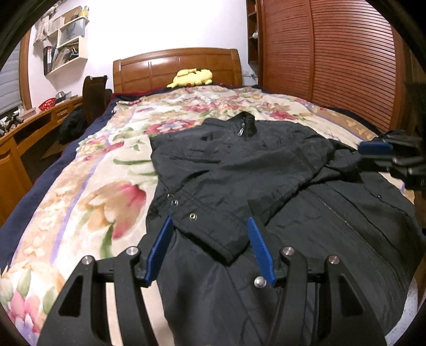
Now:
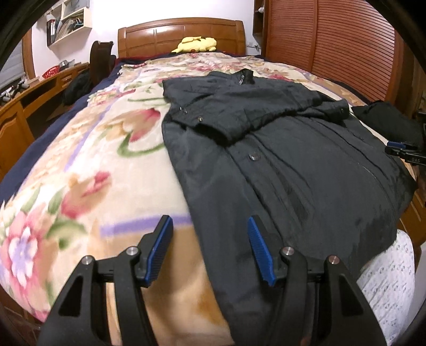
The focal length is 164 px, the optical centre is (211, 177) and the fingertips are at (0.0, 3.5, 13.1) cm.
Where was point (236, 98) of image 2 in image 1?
[238, 172]
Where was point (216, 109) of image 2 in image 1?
[213, 197]
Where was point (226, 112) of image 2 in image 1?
[225, 205]
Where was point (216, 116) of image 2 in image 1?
[213, 216]
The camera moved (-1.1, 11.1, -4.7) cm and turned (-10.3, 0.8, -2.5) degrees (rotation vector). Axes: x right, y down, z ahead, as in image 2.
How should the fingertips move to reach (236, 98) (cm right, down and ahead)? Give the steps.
Same point in image 1: (238, 172)
Lens distortion: too large to triangulate
Estimated depth ≈ 30.5 cm
Right of the camera ≈ 5.2 cm
Down from the camera ≈ -16.2 cm
Offset = (right, down, depth) - fingertips = (5.2, -16.2, 30.5) - (0.0, 3.5, 13.1) = (5.2, -19.7, 17.4) cm
Between the fingers? no
